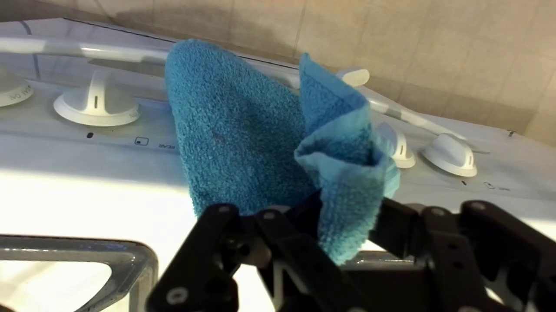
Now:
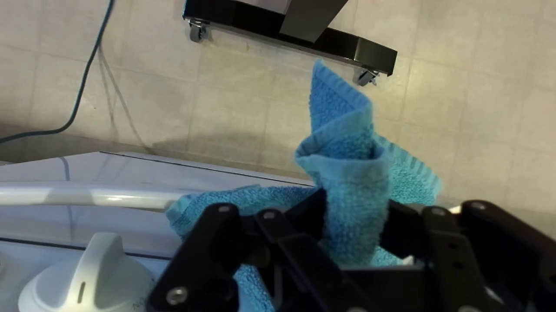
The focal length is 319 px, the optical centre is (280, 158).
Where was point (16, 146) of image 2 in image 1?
out of view
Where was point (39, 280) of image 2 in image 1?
[64, 96]
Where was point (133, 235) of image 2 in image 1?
[118, 84]
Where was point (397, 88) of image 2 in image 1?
out of view
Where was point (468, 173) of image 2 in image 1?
[426, 61]
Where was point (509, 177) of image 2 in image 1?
[462, 66]
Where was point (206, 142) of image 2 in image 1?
[173, 15]
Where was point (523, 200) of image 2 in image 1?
[469, 88]
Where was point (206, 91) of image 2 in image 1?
out of view
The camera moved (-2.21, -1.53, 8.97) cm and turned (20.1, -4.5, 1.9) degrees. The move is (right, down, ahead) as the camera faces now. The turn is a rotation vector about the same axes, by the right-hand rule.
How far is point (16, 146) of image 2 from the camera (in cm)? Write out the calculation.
Same point in image 1: out of view, so can't triangulate
Depth by eye ≈ 96.1 cm
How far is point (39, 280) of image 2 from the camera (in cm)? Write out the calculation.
Same point in image 1: (64, 96)
Lens distortion: small
Without the rotation = (64, 96) rotated by (-20.1, 4.5, -1.9) degrees = (99, 216)
Parallax in y = 216 − 280 = -64 px
Pixels from centre = 216 − 158 = 58 px
Depth = (focal length × move down − pixels from centre × move ahead) ÷ parallax = (319 × (-1.53) − 58 × 8.97) ÷ (-64) = (-488.07 − 520.26) ÷ (-64) = -1008.33 ÷ (-64) = 15.8 cm
